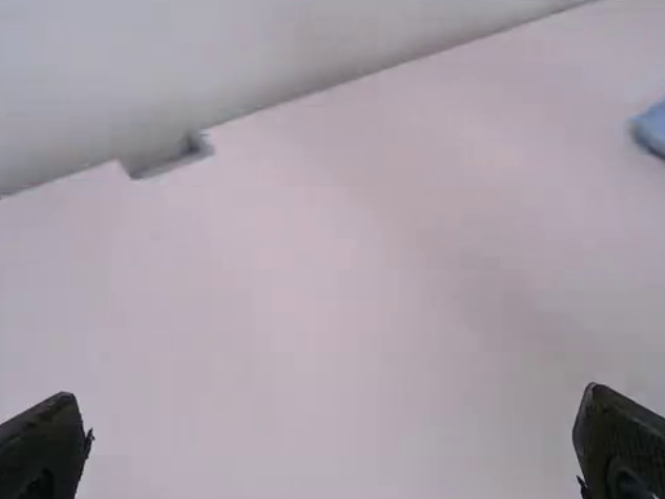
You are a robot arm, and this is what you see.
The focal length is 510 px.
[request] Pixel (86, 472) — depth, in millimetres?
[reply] Approximately 235 mm.
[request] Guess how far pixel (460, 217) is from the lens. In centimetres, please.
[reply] Approximately 37.2 cm.
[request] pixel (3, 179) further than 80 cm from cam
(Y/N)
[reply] N.
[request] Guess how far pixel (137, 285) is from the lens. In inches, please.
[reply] Approximately 12.0 in.
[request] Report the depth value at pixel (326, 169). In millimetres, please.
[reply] Approximately 391 mm.
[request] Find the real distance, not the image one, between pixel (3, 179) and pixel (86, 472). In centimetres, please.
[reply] Approximately 23.0 cm.
